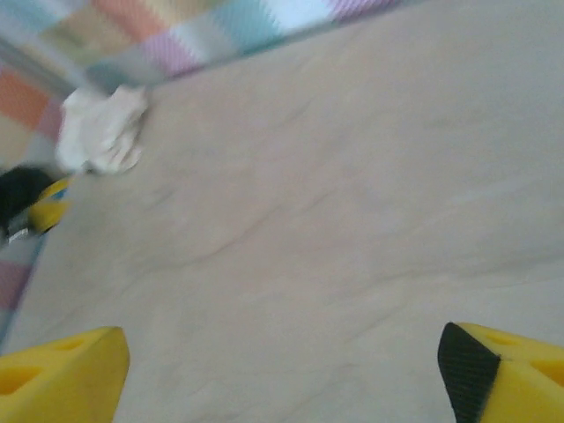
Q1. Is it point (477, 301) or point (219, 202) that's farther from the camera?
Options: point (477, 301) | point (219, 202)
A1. point (219, 202)

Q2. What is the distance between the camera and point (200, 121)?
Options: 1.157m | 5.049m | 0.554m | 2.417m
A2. 0.554m

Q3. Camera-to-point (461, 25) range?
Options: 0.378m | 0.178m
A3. 0.378m

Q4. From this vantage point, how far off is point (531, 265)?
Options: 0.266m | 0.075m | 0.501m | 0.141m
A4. 0.266m

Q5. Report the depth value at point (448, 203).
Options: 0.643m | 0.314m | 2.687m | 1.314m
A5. 0.314m

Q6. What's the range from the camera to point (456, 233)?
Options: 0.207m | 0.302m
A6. 0.302m

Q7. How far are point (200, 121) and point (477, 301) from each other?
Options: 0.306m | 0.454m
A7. 0.454m

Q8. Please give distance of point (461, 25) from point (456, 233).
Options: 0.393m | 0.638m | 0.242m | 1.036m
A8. 0.242m

